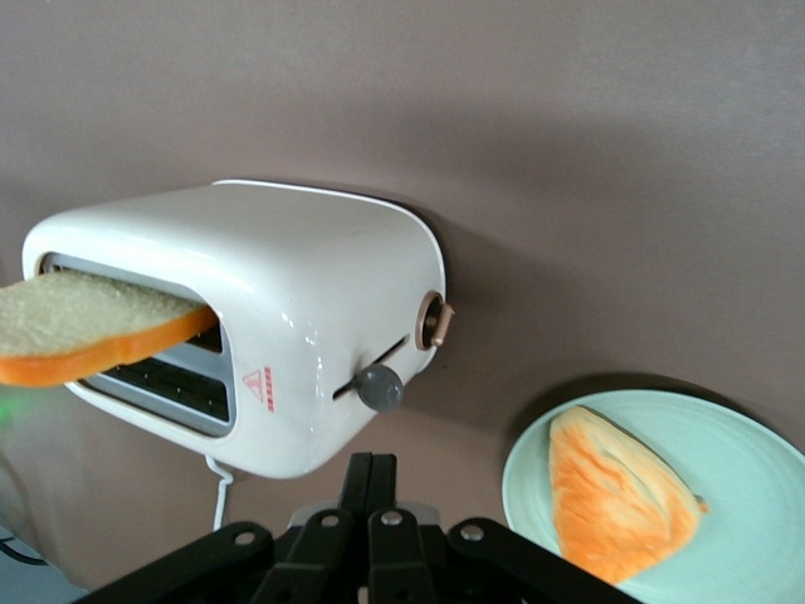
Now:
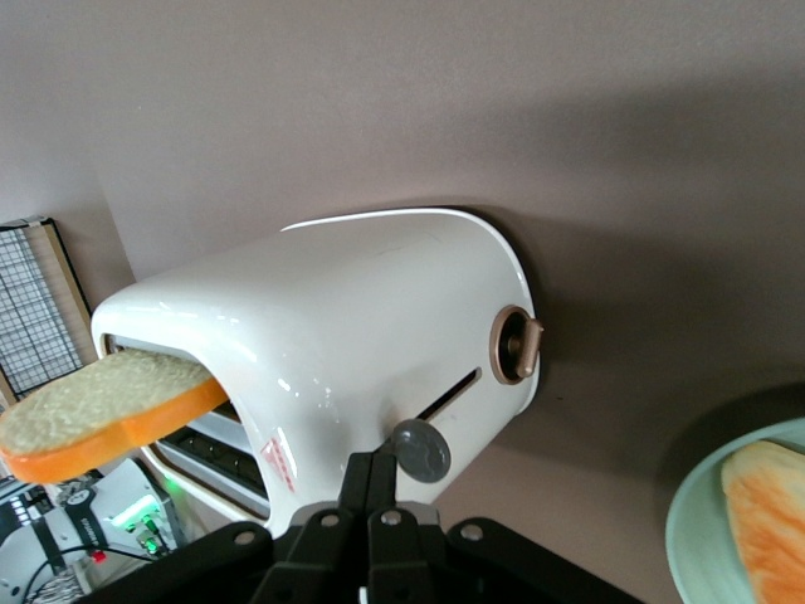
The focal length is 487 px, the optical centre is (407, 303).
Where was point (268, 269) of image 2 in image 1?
[257, 228]
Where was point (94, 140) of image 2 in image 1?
out of view
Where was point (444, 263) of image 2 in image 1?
[396, 250]
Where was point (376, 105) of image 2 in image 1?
[344, 98]
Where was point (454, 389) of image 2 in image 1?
[391, 347]
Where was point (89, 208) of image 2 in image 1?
out of view
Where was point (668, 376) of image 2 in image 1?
[527, 358]
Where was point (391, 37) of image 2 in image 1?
[372, 48]
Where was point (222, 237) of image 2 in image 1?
[133, 168]
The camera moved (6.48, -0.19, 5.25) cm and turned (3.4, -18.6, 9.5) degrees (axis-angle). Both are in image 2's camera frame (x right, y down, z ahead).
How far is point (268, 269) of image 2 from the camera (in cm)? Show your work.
In image 1: (257, 228)
Lens distortion: small
Corrected for the turn = (257, 228) rotated by (-3.4, 18.6, -9.5) degrees = (412, 272)
Shift in x = 412 - 268 = 144 px
Pixels from centre = 412 - 407 = 5 px
Depth = (focal length * move right - pixels from centre * move ahead) / shift = (487 * 6.48 - 5 * 5.25) / 144 = (3155.76 - 26.25) / 144 = 3129.51 / 144 = 21.7 cm
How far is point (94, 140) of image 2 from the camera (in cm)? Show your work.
In image 1: out of view, so can't triangulate
Estimated depth: about 57.7 cm
